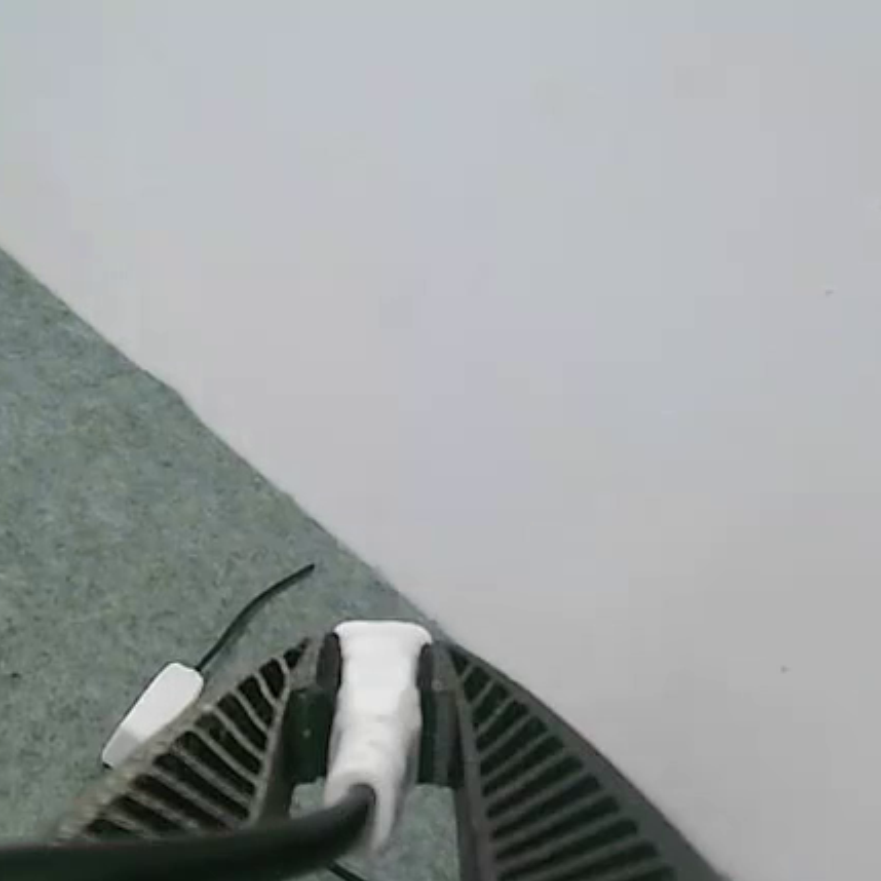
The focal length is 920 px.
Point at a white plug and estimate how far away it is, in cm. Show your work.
Position in the image: (376, 709)
Opposite edges: (331, 732), (419, 737)
Apparent size = sqrt((419 - 331)**2 + (737 - 732)**2) = 88 px
Physical size ~ 1.1 cm
Depth = focal length * physical size / apparent size = 920 * 1.1 / 88 = 11.5 cm
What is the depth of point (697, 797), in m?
0.548
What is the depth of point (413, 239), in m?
0.504
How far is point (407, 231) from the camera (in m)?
0.505
